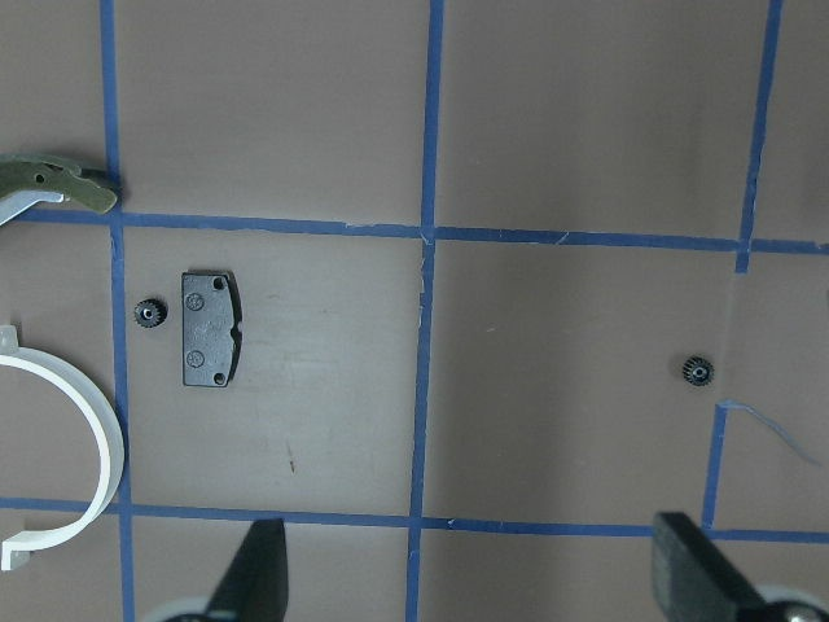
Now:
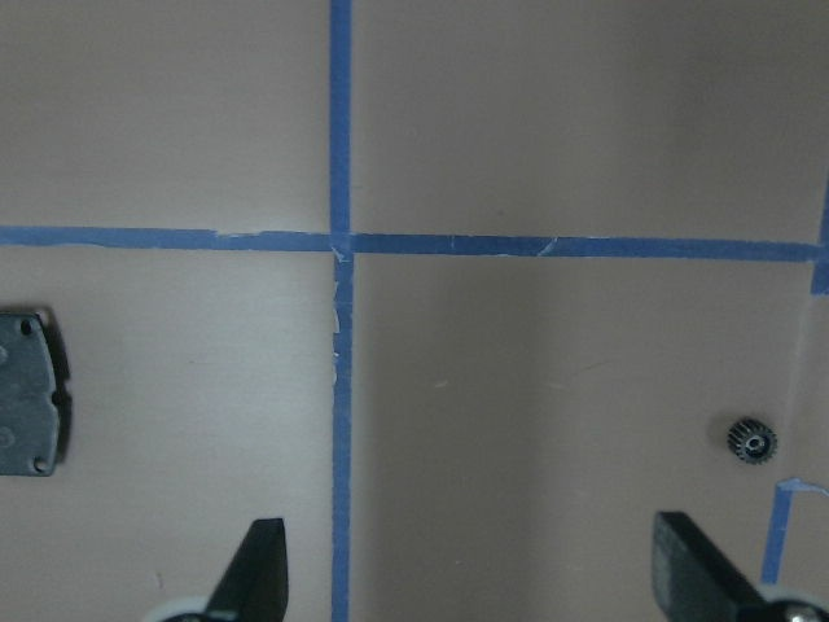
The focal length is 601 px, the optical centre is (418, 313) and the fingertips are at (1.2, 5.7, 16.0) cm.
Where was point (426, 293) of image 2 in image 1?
[482, 267]
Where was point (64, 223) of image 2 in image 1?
[245, 215]
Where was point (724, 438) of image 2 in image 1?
[680, 369]
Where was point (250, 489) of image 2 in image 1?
[359, 400]
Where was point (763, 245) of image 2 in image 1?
[702, 240]
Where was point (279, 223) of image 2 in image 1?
[387, 218]
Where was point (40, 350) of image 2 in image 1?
[226, 299]
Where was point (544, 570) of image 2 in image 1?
[559, 464]
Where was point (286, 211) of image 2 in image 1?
[392, 211]
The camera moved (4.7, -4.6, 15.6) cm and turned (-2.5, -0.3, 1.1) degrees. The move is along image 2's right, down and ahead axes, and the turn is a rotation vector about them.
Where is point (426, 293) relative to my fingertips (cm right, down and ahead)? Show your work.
In image 1: (482, 267)
Lens distortion: small
Without the rotation = (482, 267) rotated by (2.5, 0.3, -1.1) degrees = (484, 239)
Parallax in x = 484 − 426 = 58 px
Pixels from centre = 484 − 418 = 66 px
Depth = (focal length × move right − pixels from centre × move ahead) ÷ parallax = (601 × 4.7 − 66 × 15.6) ÷ 58 = (2824.7 − 1029.6) ÷ 58 = 1795.1 ÷ 58 = 30.9 cm
Right of the camera = (x − centre x) × depth ÷ focal length = (426 − 418) × 30.9 ÷ 601 = 0.4 cm
Down from the camera = (y − centre y) × depth ÷ focal length = (293 − 313) × 30.9 ÷ 601 = -1.0 cm
From the fingertips = (right, down, depth) − fingertips = (0.4, -1.0, 30.9) − (1.2, 5.7, 16.0) = (-0.8, -6.7, 14.9) cm
If I closed now, would that point be between the fingertips? no
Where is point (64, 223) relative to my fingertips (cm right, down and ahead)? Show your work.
In image 1: (245, 215)
Lens distortion: small
Without the rotation = (245, 215) rotated by (2.5, 0.3, -1.1) degrees = (245, 191)
Parallax in x = 245 − 64 = 181 px
Pixels from centre = 245 − 418 = -173 px
Depth = (focal length × move right − pixels from centre × move ahead) ÷ parallax = (601 × 4.7 − (-173) × 15.6) ÷ 181 = (2824.7 − (-2698.8)) ÷ 181 = 5523.5 ÷ 181 = 30.5 cm
Right of the camera = (x − centre x) × depth ÷ focal length = (64 − 418) × 30.5 ÷ 601 = -18.0 cm
Down from the camera = (y − centre y) × depth ÷ focal length = (223 − 313) × 30.5 ÷ 601 = -4.6 cm
From the fingertips = (right, down, depth) − fingertips = (-18.0, -4.6, 30.5) − (1.2, 5.7, 16.0) = (-19.2, -10.3, 14.5) cm
If I closed now, would that point be between the fingertips? no
